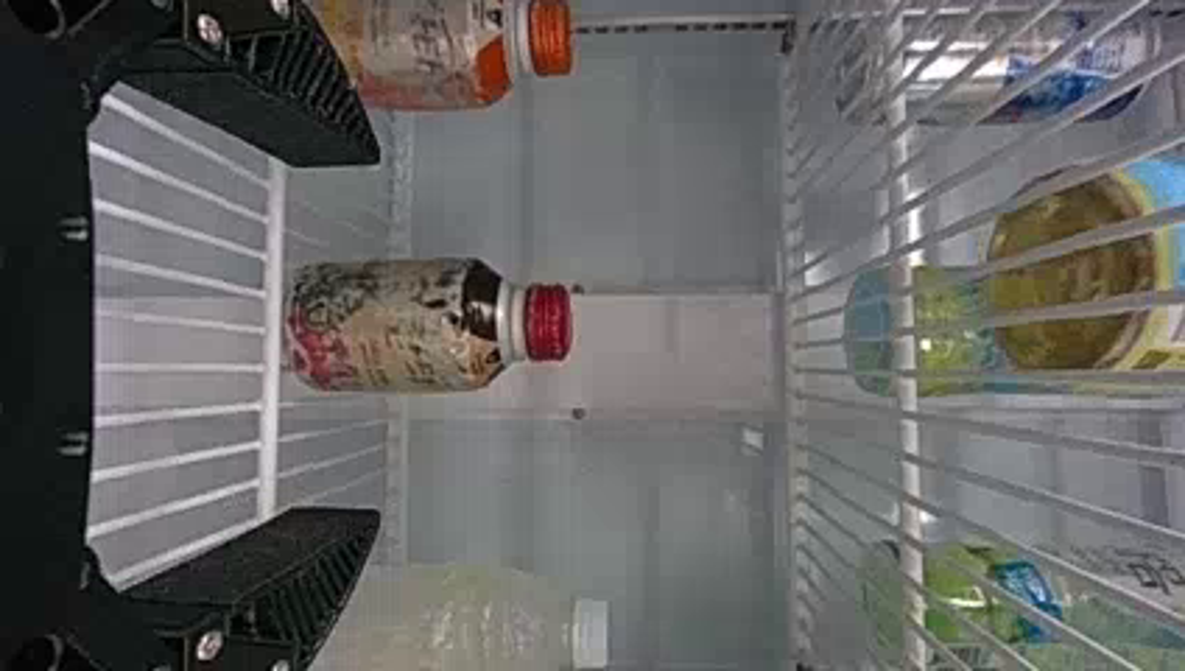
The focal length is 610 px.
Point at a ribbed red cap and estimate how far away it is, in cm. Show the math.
Pixel: (549, 322)
Opposite edges: (549, 286), (549, 359)
Size in pixels = 359 - 286 = 73 px
Actual size: about 3.4 cm
Distance from the camera = focal length * actual size / size in pixels = 610 * 3.4 / 73 = 28.4 cm
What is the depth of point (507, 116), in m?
0.455
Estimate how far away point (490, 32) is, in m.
0.289
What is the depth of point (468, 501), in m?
0.440
